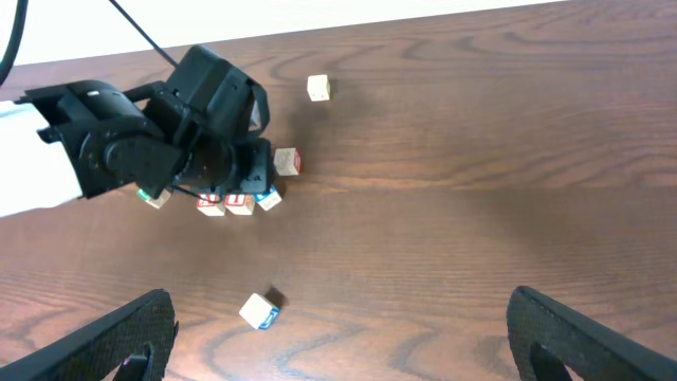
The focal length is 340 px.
[request] farther from camera: pixel (310,301) or pixel (23,106)?
[reply] Pixel (310,301)
[request] how far pixel (346,276) from pixel (509,159)
(in inches)
[reply] About 10.6 inches
[request] What depth does the camera see pixel (307,131) at? (in inches)
[reply] About 21.7 inches
[request] So how far away from us is pixel (152,332) in this picture? (in inches)
[reply] About 3.5 inches
[request] Tell me the distance from the viewpoint to pixel (274,330). (in inches)
[reply] About 16.7 inches
[request] Judging from the image, how far is pixel (307,131) from pixel (274,330)? (in inches)
[reply] About 11.7 inches
[request] depth from camera for pixel (346,276)
(in inches)
[reply] About 17.2 inches
[request] Give an estimate of the distance between pixel (23,106) and pixel (310,301). (in inches)
[reply] About 13.1 inches
